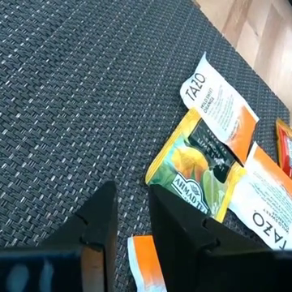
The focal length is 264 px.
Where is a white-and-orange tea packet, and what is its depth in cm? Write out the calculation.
Position in the image: (220, 105)
Edges: (192, 75), (249, 143)
Apparent size = √((249 − 192)² + (143 − 75)²) = 89 px
Real size ≈ 7.4 cm
Depth = focal length × real size ÷ apparent size = 264 × 7.4 ÷ 89 = 22.0 cm
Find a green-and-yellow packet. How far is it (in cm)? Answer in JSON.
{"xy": [195, 170], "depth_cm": 16.8}
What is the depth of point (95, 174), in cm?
13.3
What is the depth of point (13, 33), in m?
0.132
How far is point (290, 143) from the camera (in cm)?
26.1
